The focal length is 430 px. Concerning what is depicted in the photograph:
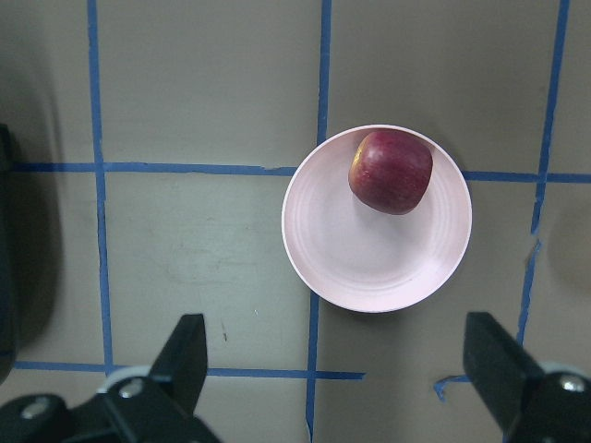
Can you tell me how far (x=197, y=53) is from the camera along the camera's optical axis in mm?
448

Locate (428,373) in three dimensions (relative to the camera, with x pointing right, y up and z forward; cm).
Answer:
(14.9, -18.2, 51.0)

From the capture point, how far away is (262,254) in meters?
0.486

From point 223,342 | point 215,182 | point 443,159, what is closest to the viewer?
point 443,159

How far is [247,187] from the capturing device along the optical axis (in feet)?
1.550

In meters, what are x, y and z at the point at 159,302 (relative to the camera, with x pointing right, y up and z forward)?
(-0.165, -0.095, 0.496)

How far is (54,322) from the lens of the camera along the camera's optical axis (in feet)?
1.645

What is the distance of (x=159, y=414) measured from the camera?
8.9 centimetres

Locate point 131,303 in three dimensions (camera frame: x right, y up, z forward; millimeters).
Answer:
(-197, -96, 497)

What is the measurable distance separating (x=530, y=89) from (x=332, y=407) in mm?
421

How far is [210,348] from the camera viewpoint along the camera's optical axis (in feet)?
1.660

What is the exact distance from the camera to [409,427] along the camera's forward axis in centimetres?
52.3

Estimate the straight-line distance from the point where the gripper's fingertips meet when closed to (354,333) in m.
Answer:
0.359

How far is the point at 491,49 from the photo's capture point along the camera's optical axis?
0.445 m

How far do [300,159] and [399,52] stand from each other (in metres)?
0.150

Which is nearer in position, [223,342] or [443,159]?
[443,159]

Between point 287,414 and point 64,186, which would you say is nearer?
point 64,186

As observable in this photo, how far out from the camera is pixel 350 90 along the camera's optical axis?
0.453 metres

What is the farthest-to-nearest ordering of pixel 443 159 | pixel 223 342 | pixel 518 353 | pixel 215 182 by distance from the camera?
1. pixel 223 342
2. pixel 215 182
3. pixel 443 159
4. pixel 518 353

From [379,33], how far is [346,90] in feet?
0.216

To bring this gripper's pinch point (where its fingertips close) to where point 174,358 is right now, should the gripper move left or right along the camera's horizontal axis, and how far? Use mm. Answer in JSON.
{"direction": "left", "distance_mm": 45}

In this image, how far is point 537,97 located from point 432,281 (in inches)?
8.77

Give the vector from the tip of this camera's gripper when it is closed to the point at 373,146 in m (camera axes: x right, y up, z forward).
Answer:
(0.053, 0.106, 0.236)

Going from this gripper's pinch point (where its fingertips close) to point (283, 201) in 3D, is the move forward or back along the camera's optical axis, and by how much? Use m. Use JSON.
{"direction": "forward", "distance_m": 0.286}

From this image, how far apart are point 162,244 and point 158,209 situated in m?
0.039

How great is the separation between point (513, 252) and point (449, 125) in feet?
0.529

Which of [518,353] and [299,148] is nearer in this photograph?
[518,353]
